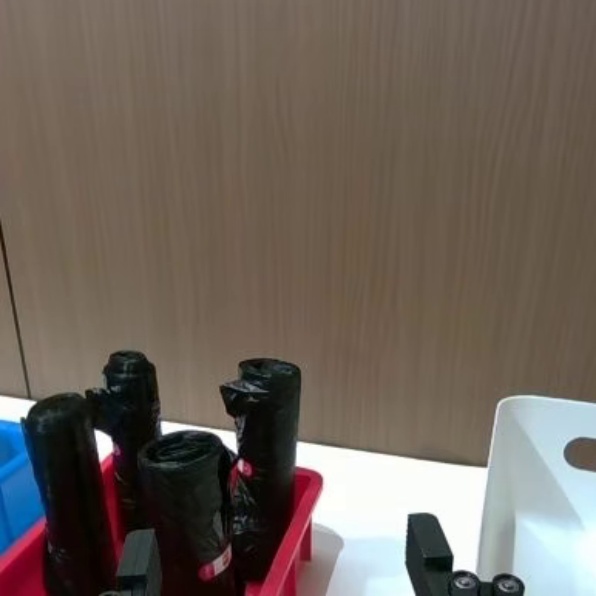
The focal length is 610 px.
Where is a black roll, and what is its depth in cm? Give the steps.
Position in the image: (77, 568)
Endpoints: (43, 502), (103, 494)
Apparent size = √((103 - 43)² + (502 - 494)²) = 61 px
Actual size ≈ 3.6 cm
Distance = focal length · actual size / apparent size = 610 · 3.6 / 61 = 36.0 cm
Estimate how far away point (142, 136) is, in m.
0.600
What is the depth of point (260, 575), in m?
0.455
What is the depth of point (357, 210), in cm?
56.2
